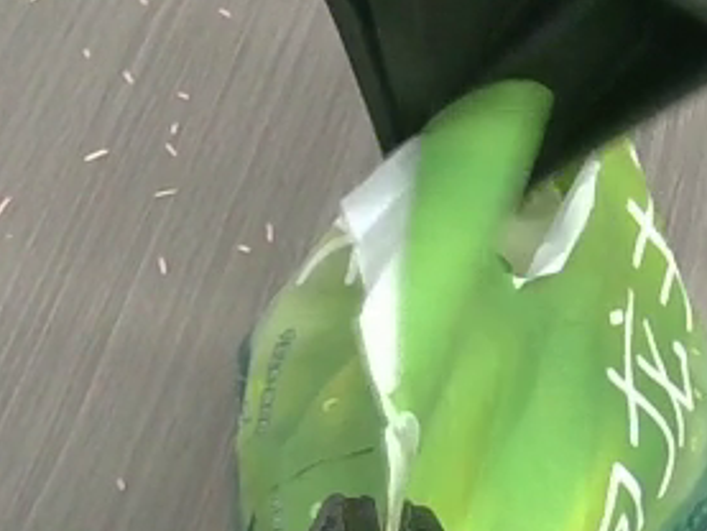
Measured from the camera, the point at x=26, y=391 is 17.9 in away.
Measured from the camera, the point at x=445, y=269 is 5.9 in away.
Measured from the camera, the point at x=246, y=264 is 18.6 in away.
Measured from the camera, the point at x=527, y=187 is 7.1 in away.
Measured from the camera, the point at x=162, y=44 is 21.4 in away.
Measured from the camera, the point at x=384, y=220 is 6.0 in away.
